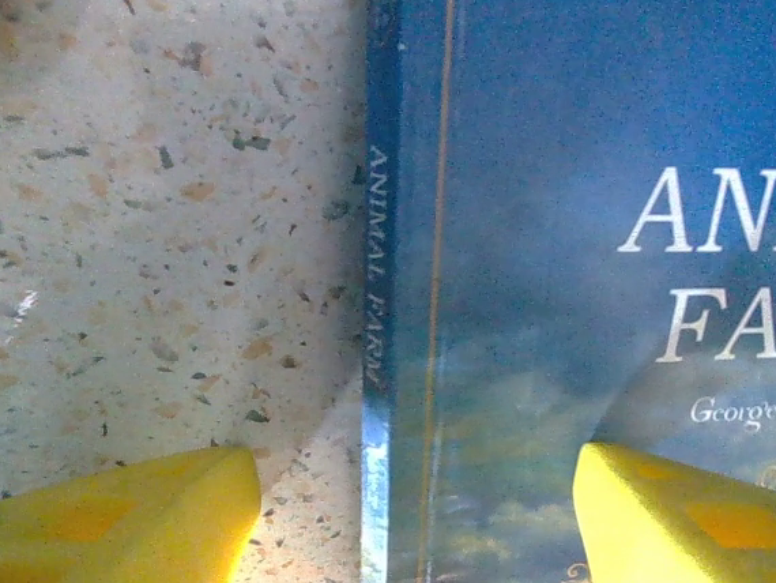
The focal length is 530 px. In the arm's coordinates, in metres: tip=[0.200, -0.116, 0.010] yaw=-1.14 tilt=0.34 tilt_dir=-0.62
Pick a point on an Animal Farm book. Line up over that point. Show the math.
Animal Farm book: at (567, 221)
Spot straight below the gripper: (410, 469)
Offset right in the picture ≈ 0.020 m
Offset up in the picture ≈ 0.046 m
Picture right, in the arm's axes = (cos(yaw), sin(yaw)) = (cos(-1.14), sin(-1.14)) = (0.418, -0.909)
Picture up, in the arm's axes = (-sin(yaw), cos(yaw)) = (0.909, 0.418)
Move = offset right × picture right + offset up × picture up = 0.020 × (0.418, -0.909) + 0.046 × (0.909, 0.418) = (0.050, 0.001) m
Goal = tip + move = (0.200, -0.116) + (0.050, 0.001) = (0.250, -0.115) m
Distance to move = √(0.050² + 0.001²) = 0.050 m
Lined up before moving (within 0.02 m)? 0.050 ≥ 0.02, so no
